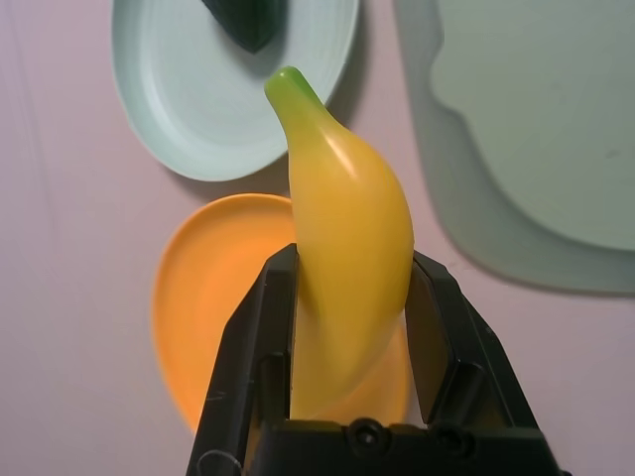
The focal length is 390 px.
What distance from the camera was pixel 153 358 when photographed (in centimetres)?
34.3

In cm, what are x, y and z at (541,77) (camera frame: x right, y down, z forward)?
(10.2, -7.4, 17.4)

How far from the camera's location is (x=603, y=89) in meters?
0.163

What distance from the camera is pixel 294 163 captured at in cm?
12.2

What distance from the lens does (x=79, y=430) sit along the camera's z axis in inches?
16.61

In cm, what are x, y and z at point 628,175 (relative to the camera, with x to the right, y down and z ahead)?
(13.2, -2.8, 16.2)

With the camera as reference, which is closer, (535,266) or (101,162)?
(535,266)

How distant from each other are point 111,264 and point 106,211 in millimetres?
48

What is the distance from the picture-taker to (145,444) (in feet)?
1.197

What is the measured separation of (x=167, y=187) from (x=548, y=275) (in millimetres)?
265

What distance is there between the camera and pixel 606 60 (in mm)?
162

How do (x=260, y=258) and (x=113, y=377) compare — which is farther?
(x=113, y=377)

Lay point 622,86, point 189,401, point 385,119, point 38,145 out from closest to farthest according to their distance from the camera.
point 622,86, point 385,119, point 189,401, point 38,145

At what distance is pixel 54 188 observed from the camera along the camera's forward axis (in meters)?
0.387

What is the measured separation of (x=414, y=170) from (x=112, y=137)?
0.866 ft

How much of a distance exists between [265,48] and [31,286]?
1.263 feet

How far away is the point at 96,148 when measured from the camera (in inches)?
13.60

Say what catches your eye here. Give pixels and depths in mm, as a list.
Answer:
- banana [347,258]: 109 mm
